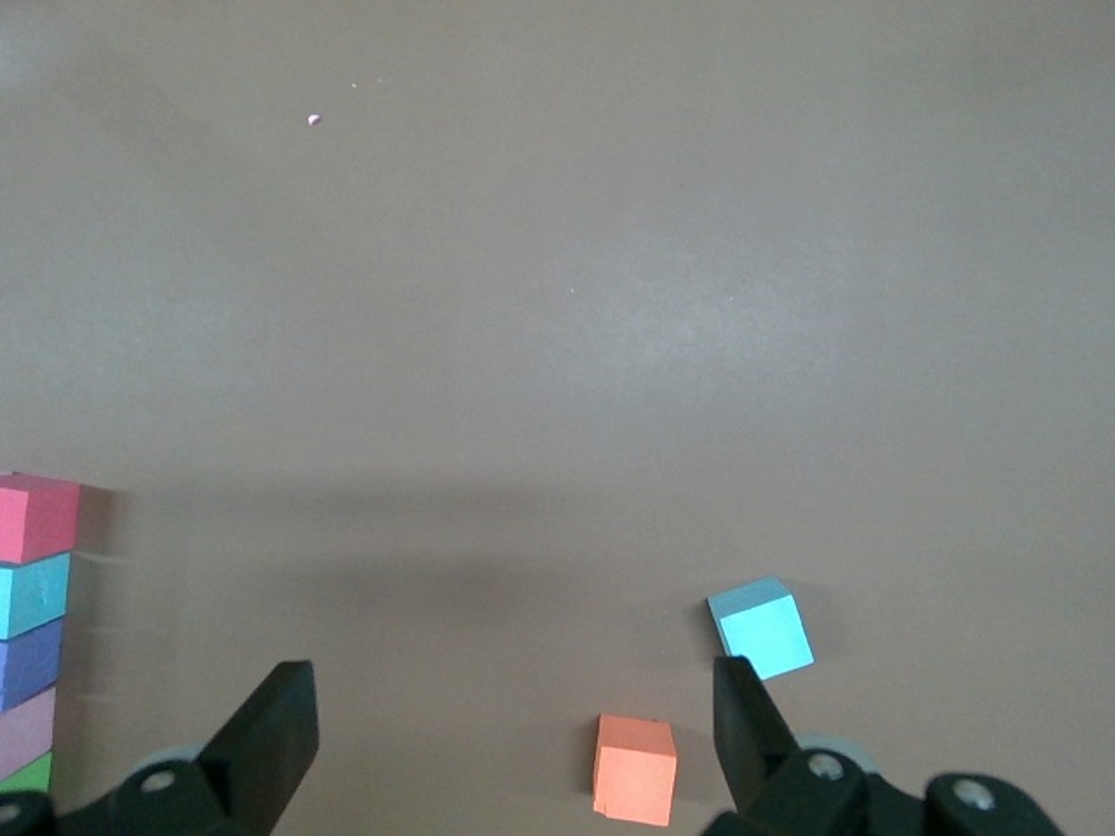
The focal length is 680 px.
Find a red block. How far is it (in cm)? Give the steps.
Pixel: (37, 505)
Edge pixels: (40, 478), (40, 558)
Apparent span = 558 - 478 = 80 px
Physical span: about 6.9 cm
Distance from the camera = focal length * physical span / apparent span = 680 * 6.9 / 80 = 58.6 cm
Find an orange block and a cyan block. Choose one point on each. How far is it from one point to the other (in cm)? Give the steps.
Orange block: pixel (636, 756), depth: about 54.7 cm
Cyan block: pixel (756, 617), depth: about 53.5 cm
Offset across the image: about 15.1 cm
Depth offset = 54.7 - 53.5 = 1.2 cm
Total distance = sqrt(offset across the image^2 + depth offset^2) = sqrt(15.1^2 + 1.2^2) = 15.1 cm
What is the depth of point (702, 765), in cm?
59.9
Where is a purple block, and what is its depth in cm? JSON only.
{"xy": [37, 727], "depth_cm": 59.9}
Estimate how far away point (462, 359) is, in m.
0.590
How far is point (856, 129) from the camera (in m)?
0.570
